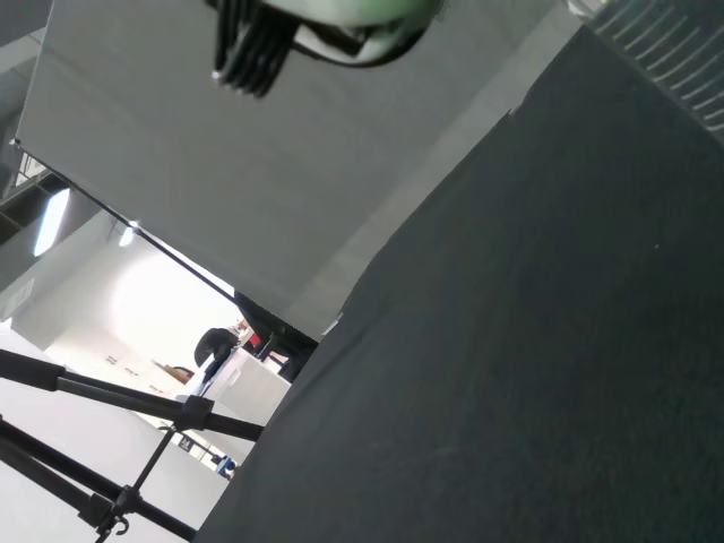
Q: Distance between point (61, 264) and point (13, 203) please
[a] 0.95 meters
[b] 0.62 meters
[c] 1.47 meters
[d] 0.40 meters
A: [a]
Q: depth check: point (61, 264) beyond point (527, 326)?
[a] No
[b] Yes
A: [b]
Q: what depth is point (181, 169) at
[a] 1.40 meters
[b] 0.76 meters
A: [a]
